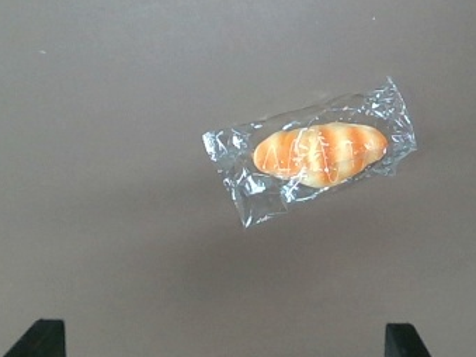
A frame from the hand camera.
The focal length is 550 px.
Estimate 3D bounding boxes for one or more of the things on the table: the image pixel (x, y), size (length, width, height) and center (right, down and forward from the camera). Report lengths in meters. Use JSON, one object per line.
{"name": "plastic wrapped bread", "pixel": [273, 165], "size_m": [0.202, 0.100, 0.024], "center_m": [0.077, -0.027, 0.543]}

